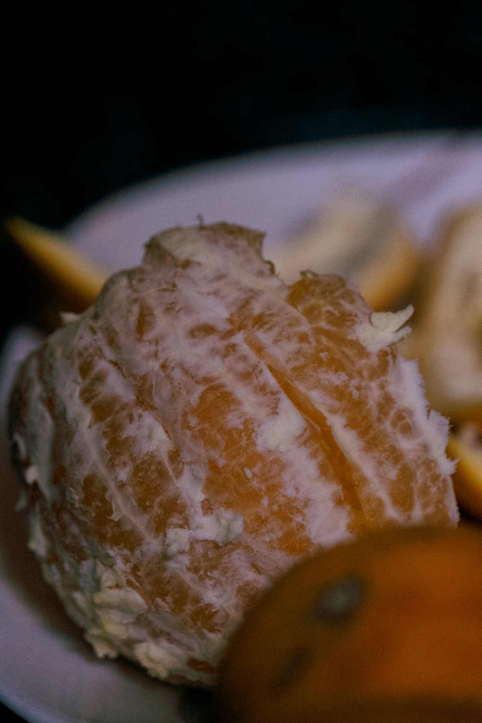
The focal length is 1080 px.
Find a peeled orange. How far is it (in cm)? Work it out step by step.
Location: (213, 444)
Opposite edges: (47, 578), (408, 314)
Span in pixels = sqrt((408 - 47)^2 + (578 - 314)^2) = 447 px
Actual span ≈ 6.9 cm
Depth = focal length * actual span / span in pixels = 1080 * 6.9 / 447 = 16.7 cm
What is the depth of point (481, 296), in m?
0.235
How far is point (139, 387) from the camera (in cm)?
16.8
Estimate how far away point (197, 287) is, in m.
0.173
